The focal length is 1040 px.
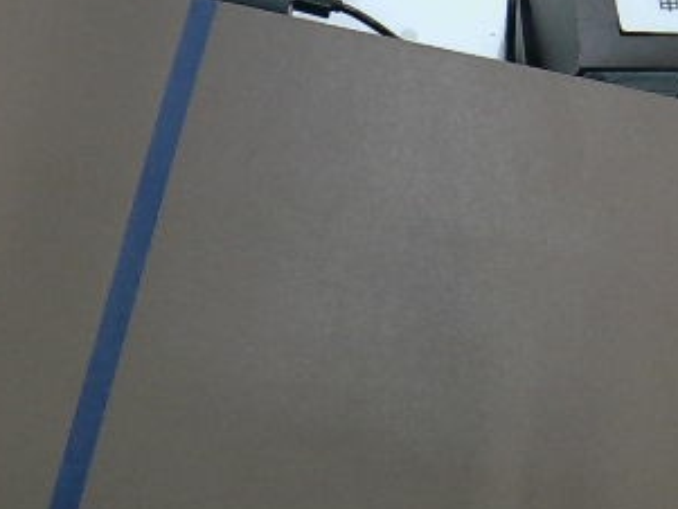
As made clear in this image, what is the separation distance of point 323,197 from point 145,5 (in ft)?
0.337

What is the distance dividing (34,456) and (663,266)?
23.6cm

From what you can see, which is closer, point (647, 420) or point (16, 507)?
point (16, 507)

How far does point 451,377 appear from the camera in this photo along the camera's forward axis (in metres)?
0.371

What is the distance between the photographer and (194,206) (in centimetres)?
38.1

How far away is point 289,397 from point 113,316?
6.9 centimetres

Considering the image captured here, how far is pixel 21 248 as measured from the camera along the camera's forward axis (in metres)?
0.368

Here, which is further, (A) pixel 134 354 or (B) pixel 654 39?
(B) pixel 654 39

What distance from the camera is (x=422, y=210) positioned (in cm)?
39.1

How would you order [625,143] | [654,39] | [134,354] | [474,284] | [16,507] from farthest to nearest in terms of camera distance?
1. [654,39]
2. [625,143]
3. [474,284]
4. [134,354]
5. [16,507]

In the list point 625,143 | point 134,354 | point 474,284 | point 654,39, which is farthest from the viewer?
point 654,39

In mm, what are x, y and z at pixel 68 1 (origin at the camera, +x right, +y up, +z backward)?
(-104, 97, -402)

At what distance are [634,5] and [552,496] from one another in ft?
0.739

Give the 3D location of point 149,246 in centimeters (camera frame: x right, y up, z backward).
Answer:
(-6.8, 0.3, -37.4)

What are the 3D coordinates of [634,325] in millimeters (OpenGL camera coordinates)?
(106, -26, -385)

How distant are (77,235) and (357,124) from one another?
11.2 centimetres

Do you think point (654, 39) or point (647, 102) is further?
point (654, 39)

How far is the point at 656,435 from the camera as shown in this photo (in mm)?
373

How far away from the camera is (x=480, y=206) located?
39.4 centimetres

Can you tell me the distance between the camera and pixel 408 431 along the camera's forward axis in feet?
1.191

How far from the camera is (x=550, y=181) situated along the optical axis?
400mm

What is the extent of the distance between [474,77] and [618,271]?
9.2 cm

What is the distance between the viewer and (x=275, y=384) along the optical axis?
0.363 metres
